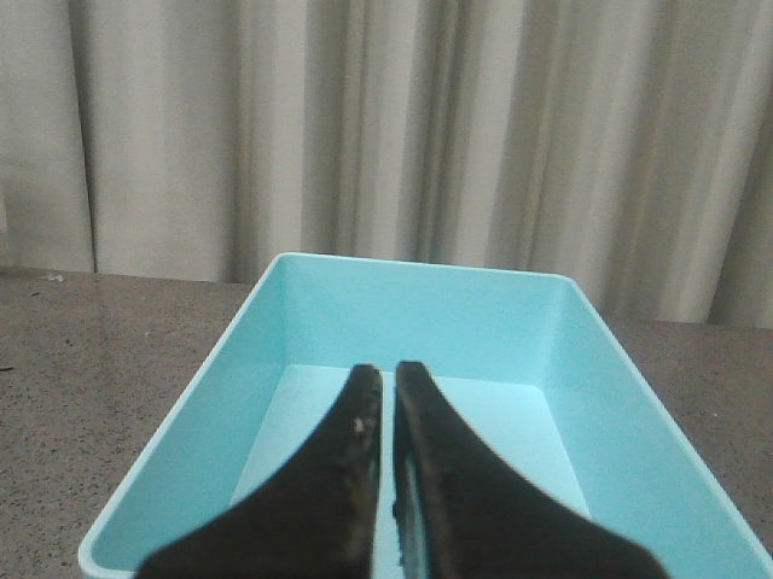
Q: Do you need to move left to be aligned with the box @ 522,355?
A: nope
